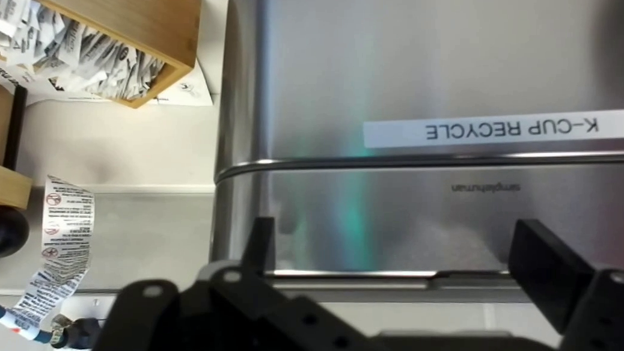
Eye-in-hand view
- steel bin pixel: (462, 61)
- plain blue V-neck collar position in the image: plain blue V-neck collar not found
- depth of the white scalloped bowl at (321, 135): not visible
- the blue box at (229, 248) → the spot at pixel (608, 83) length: not in the image
